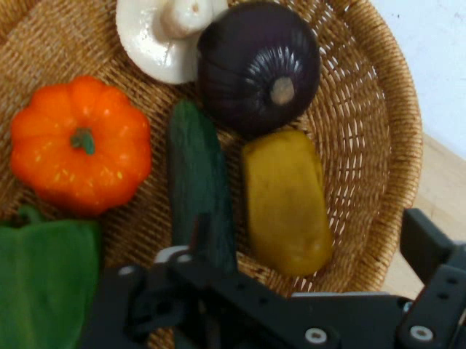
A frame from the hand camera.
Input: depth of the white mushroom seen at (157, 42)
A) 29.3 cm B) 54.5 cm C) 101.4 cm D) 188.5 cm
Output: A) 29.3 cm
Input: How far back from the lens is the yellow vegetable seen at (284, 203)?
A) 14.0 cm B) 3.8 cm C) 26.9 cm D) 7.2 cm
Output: C) 26.9 cm
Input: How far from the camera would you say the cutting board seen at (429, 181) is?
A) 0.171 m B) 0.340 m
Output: B) 0.340 m
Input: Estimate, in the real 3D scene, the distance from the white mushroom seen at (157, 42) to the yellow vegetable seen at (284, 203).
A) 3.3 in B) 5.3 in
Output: B) 5.3 in
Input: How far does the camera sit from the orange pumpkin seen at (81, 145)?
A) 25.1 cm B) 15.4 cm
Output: A) 25.1 cm
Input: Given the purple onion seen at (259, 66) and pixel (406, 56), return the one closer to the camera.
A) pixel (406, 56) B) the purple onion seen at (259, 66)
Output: B) the purple onion seen at (259, 66)
